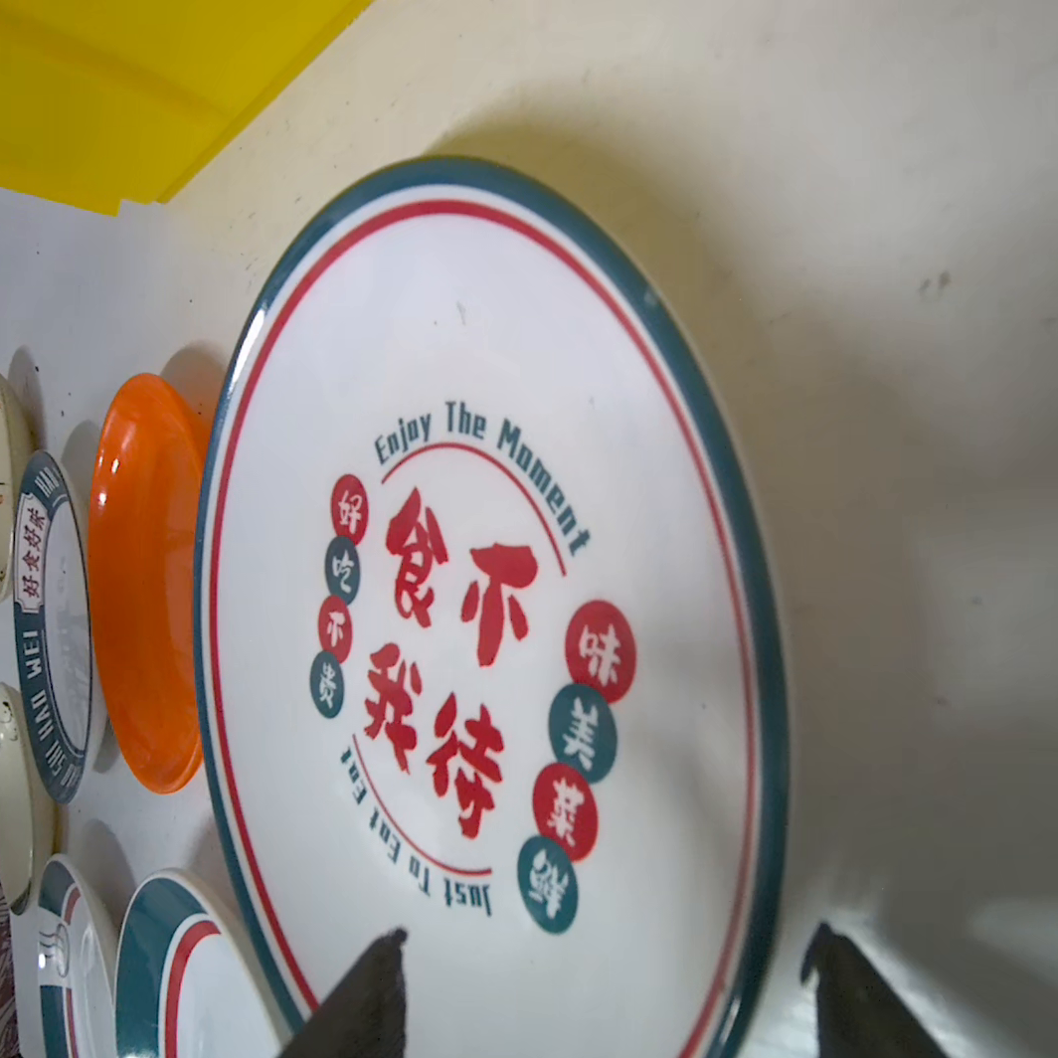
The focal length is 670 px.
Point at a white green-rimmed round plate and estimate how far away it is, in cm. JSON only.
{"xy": [492, 698], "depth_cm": 15.1}
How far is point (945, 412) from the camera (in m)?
0.09
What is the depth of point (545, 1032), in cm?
14.5
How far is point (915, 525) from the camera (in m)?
0.10
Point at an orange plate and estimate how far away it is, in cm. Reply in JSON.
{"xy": [147, 474], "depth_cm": 28.4}
